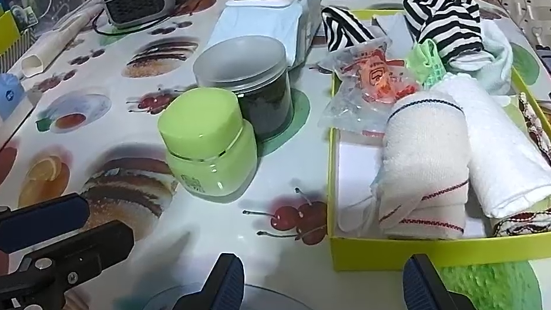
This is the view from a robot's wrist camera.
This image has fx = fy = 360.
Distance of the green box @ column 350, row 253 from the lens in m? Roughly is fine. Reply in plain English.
The depth of the green box @ column 350, row 253 is 0.18 m.
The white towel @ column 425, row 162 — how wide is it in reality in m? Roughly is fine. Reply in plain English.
The white towel @ column 425, row 162 is roughly 0.04 m across.
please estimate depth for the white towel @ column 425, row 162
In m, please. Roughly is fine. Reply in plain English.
From the lens, the white towel @ column 425, row 162 is about 0.17 m away.
